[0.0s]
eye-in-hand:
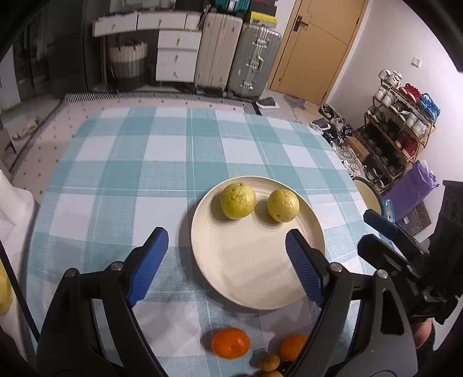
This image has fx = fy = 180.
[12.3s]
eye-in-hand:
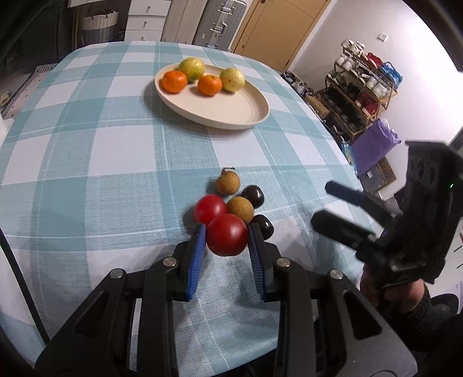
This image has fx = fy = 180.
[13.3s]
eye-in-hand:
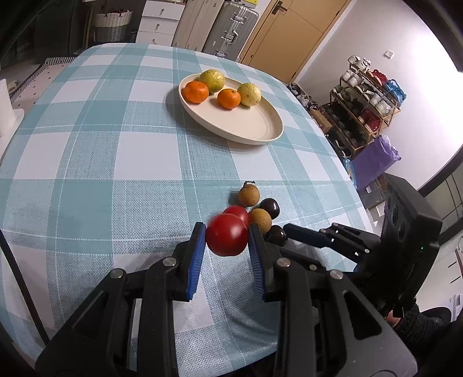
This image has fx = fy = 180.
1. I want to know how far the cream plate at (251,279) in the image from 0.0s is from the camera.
about 23.0 centimeters
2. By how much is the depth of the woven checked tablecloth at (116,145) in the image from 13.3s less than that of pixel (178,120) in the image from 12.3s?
5.6 centimeters
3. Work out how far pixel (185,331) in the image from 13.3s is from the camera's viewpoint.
about 12.2 centimeters
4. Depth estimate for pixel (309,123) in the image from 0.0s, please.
about 177.5 centimeters
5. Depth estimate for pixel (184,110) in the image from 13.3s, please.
about 29.4 centimeters
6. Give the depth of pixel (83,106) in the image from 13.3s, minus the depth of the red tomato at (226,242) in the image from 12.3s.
8.6 centimeters
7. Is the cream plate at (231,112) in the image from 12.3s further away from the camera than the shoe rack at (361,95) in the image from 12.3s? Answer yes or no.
no
